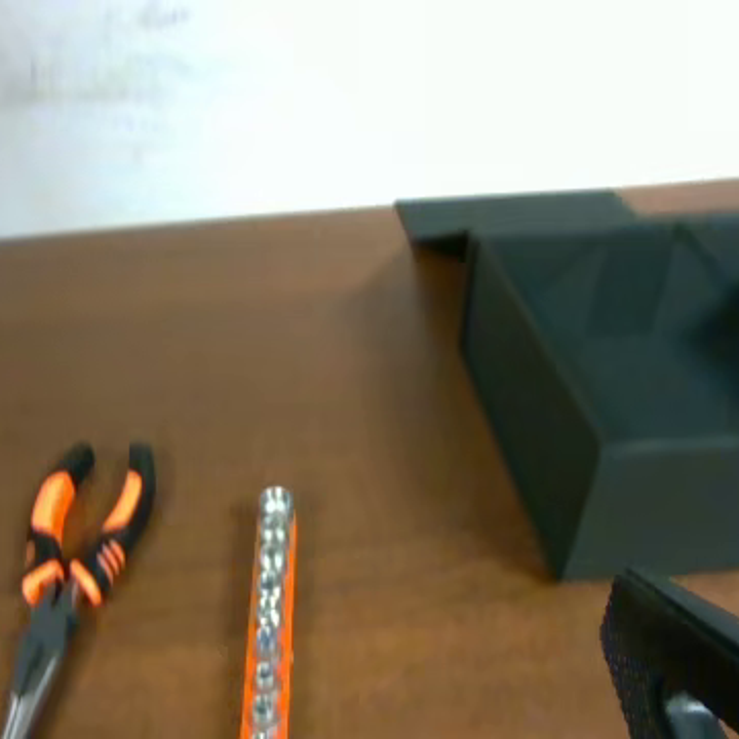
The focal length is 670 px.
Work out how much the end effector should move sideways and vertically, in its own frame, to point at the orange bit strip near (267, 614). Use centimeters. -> 1.0 cm to the left, 12.8 cm down
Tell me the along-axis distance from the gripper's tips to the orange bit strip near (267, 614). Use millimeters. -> 121 mm
